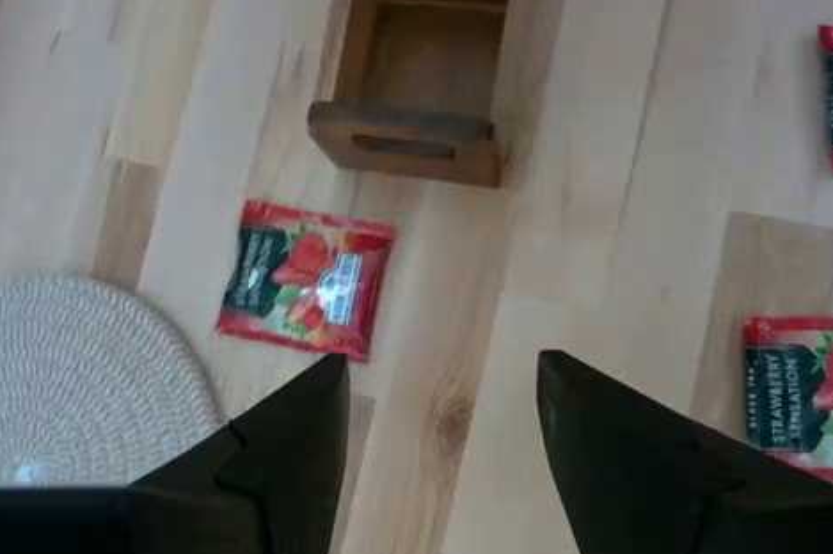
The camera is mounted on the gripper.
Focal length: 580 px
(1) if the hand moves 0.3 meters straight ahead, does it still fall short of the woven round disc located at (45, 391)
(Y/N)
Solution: N
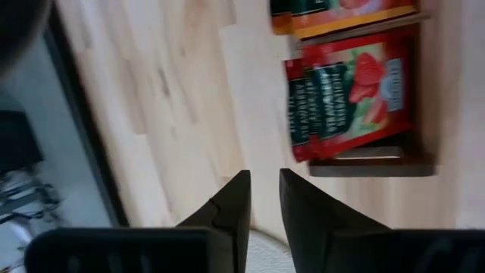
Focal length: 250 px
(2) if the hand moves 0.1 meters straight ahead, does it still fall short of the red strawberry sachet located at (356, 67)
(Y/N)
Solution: N
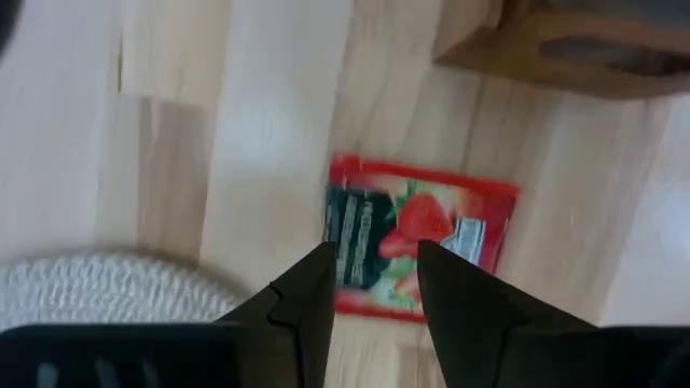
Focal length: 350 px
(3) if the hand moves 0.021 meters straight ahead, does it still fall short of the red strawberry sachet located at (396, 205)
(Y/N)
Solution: Y
